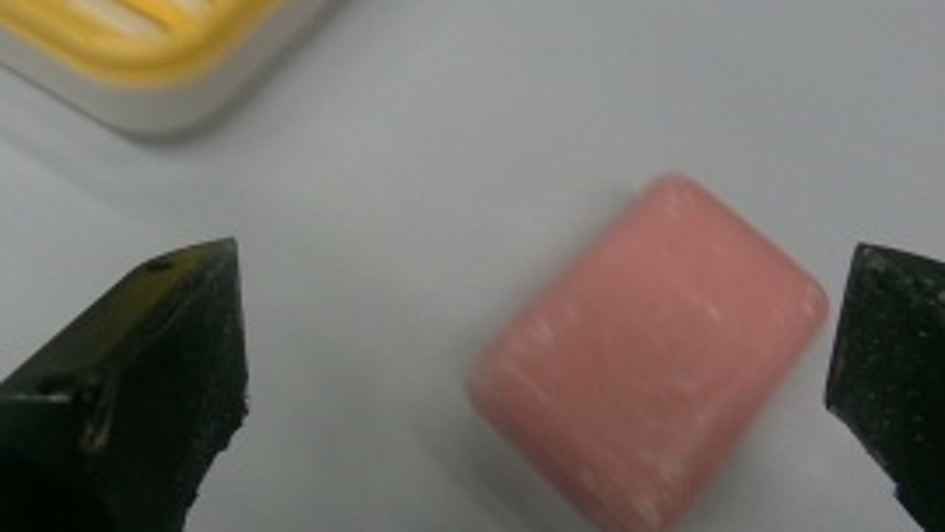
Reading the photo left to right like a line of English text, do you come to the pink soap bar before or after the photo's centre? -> after
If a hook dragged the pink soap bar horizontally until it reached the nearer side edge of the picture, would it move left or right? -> right
